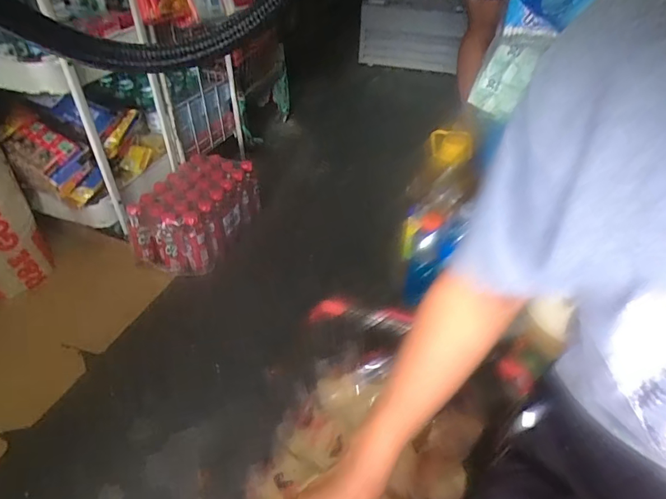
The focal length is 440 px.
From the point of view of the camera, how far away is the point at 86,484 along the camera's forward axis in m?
0.67

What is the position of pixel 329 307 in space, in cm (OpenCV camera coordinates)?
(-0.5, 9.2, 69.5)

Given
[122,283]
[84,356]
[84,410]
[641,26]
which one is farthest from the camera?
[122,283]

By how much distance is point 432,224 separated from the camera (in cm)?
90.6

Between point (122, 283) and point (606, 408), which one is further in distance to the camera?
point (122, 283)

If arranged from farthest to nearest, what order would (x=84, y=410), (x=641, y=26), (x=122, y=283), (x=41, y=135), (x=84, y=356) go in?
1. (x=122, y=283)
2. (x=41, y=135)
3. (x=84, y=356)
4. (x=84, y=410)
5. (x=641, y=26)

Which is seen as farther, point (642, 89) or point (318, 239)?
point (318, 239)

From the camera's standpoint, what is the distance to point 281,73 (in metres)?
1.61

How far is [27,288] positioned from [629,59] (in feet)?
3.80

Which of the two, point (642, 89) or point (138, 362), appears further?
point (138, 362)

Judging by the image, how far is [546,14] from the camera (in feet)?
1.28

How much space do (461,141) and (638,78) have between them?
714 millimetres

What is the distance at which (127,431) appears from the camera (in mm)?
744

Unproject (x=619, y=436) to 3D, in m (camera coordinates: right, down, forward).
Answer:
(0.192, 0.125, 0.292)

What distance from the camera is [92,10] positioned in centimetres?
107.5

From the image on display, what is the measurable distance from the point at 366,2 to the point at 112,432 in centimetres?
178.9

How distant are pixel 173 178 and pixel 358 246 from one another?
0.51 metres

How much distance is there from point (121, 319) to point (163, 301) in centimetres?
21.0

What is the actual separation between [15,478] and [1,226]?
0.51 meters

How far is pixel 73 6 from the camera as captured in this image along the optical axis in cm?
110.3

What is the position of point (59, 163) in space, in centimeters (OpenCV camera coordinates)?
(-59.6, -18.8, 95.1)

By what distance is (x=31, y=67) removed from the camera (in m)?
0.81

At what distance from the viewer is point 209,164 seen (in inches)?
45.92
